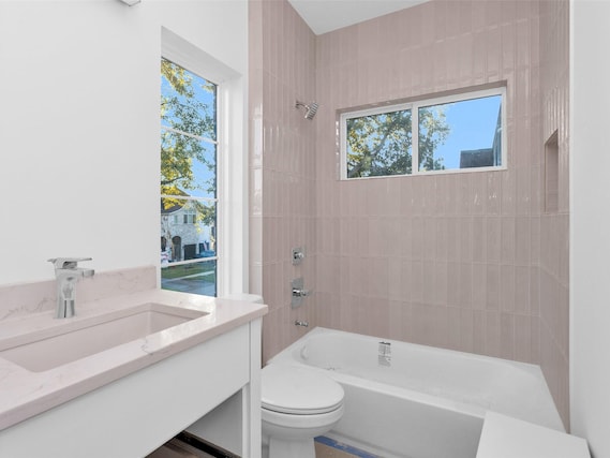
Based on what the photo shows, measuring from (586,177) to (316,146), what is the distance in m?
1.84

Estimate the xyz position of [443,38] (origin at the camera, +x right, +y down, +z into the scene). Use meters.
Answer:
(0.95, -1.31, 2.22)

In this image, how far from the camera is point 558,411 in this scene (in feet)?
5.00

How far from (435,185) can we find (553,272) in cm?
91

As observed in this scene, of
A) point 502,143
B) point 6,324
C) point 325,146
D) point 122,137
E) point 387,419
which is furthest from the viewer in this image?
point 325,146

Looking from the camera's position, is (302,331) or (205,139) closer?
(205,139)

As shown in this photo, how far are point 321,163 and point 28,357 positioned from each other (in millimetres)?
2156

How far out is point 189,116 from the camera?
1747 millimetres

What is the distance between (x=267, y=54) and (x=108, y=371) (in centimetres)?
196

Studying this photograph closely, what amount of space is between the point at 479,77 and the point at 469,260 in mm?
1208

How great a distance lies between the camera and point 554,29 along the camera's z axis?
62.0 inches

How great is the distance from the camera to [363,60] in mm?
2485

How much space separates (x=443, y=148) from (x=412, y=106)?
0.40 m

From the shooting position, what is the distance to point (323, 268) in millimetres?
2659

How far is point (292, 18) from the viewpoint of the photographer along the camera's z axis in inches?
90.5

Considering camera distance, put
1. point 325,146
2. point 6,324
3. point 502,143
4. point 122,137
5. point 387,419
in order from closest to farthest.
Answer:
point 6,324
point 122,137
point 387,419
point 502,143
point 325,146

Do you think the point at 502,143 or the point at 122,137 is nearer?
the point at 122,137

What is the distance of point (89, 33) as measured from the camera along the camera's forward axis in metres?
1.16

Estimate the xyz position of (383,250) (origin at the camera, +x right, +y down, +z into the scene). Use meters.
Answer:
(0.59, 0.16, 2.44)

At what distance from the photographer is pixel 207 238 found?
188 cm

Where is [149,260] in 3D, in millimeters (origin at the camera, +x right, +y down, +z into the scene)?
(-653, 131, 1374)

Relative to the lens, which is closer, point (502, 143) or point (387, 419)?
point (387, 419)

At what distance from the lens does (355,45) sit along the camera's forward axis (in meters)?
2.51
